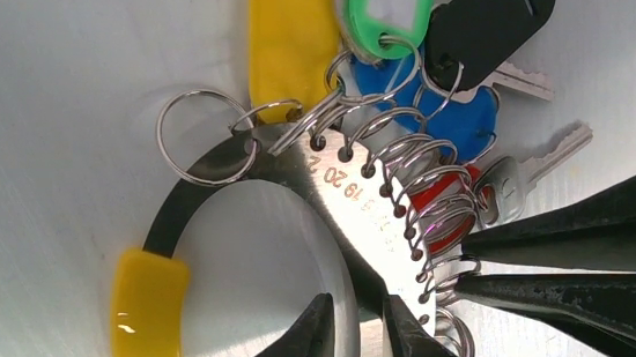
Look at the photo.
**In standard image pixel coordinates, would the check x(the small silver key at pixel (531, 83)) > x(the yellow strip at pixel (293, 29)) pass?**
Yes

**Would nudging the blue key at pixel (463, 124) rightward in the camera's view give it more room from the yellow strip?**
Yes

